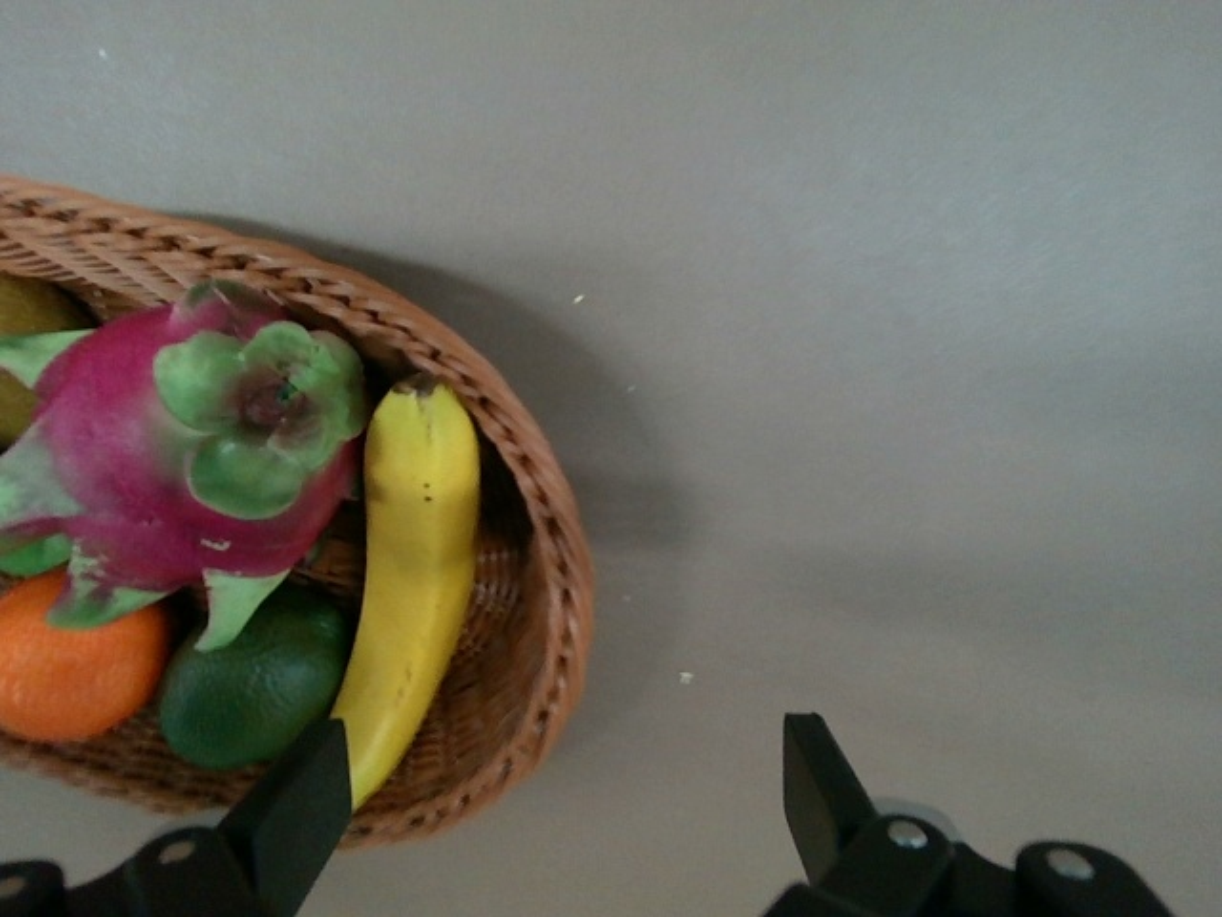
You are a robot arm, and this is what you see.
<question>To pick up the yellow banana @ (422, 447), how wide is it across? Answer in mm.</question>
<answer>I'd estimate 36 millimeters.</answer>
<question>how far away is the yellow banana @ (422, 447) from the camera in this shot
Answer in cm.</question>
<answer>Around 22.4 centimeters.</answer>
